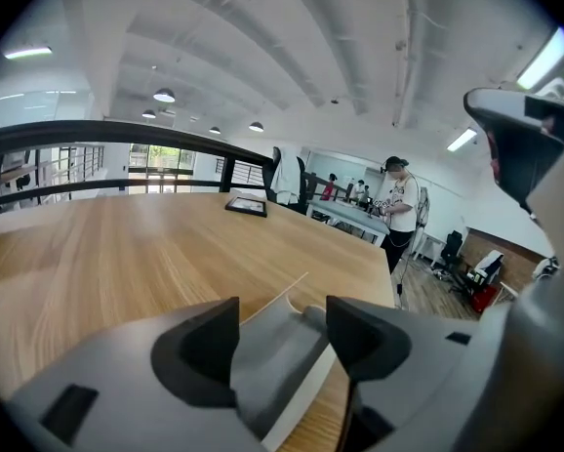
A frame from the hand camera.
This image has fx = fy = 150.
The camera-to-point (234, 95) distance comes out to 13.6 feet.
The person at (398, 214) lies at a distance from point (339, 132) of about 13.3 feet.
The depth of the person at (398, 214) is 4.5 feet.
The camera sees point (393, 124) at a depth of 10.0 feet.
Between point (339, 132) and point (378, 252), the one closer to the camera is point (378, 252).
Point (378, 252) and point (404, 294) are 6.5 feet apart.
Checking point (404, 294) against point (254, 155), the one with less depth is point (254, 155).
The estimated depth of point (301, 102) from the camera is 14.1 feet.
